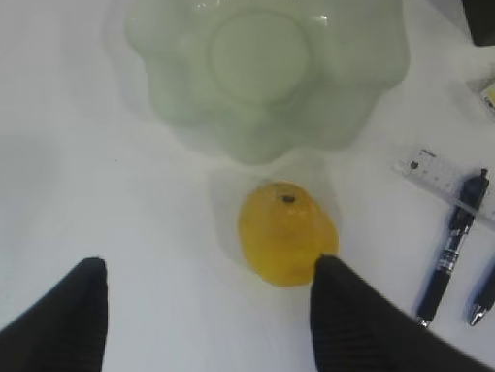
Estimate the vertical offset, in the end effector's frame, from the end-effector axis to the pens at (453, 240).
down 4.6 inches

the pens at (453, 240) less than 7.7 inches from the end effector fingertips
no

